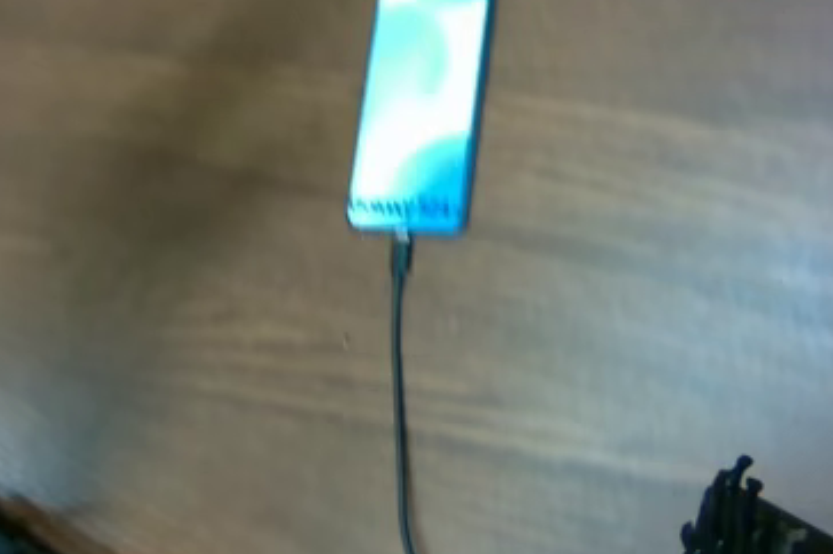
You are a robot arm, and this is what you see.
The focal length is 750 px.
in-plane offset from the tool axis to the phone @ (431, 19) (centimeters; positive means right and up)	(+5.3, +1.1)
